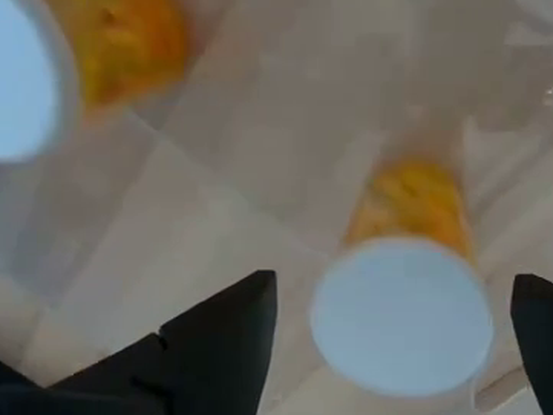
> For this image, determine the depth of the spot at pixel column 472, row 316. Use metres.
about 0.099 metres
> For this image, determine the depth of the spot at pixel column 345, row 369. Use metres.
about 0.117 metres
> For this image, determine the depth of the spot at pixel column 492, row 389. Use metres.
about 0.197 metres
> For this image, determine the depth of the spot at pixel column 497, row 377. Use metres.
about 0.194 metres
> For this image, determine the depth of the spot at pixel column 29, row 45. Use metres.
about 0.102 metres
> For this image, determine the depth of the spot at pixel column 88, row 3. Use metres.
about 0.128 metres
